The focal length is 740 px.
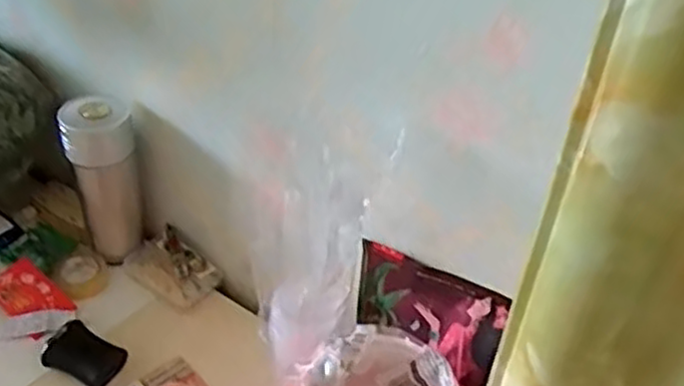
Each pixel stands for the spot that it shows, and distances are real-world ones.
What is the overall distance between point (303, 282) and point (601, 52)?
1.330ft

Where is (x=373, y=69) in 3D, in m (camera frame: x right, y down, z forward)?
(0.023, -0.092, 0.549)

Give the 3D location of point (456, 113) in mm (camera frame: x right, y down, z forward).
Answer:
(78, -55, 514)

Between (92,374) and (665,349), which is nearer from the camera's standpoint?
(665,349)

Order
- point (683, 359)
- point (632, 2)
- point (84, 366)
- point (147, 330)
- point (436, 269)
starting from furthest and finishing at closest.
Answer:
point (147, 330)
point (84, 366)
point (436, 269)
point (683, 359)
point (632, 2)

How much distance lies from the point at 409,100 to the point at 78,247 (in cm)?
45.9

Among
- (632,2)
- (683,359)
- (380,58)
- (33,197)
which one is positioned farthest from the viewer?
(33,197)

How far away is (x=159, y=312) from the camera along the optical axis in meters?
0.76

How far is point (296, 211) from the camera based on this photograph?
55.6 centimetres

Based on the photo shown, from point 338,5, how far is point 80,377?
1.367 feet

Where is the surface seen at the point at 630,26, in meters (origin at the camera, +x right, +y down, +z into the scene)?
(0.082, -0.048, 0.216)

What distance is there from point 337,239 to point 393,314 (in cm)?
10.5

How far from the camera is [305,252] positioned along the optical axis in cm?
58.0

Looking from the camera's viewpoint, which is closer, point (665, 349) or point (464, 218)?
point (665, 349)

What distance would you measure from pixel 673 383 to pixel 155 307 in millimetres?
573

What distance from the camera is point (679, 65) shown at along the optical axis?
0.21m

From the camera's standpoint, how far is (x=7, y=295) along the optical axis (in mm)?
748

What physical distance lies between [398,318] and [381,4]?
0.888 ft

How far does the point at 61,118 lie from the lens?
0.71m

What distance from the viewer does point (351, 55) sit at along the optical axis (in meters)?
0.56

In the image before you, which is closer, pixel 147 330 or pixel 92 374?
pixel 92 374

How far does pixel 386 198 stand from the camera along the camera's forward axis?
1.925 feet

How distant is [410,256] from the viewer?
62.5 cm
